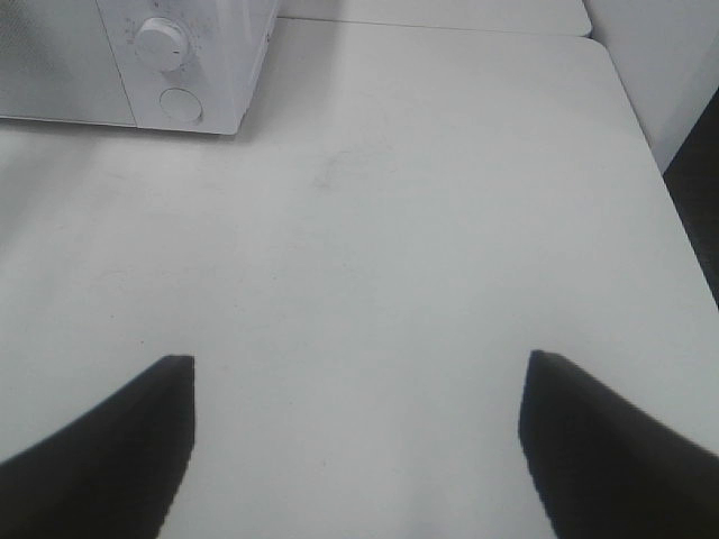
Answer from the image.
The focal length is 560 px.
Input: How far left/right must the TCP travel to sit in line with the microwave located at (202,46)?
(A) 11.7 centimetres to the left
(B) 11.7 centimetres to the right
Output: (A) 11.7 centimetres to the left
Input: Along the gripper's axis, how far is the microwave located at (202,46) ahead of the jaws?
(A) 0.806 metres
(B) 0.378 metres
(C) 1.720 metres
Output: (B) 0.378 metres
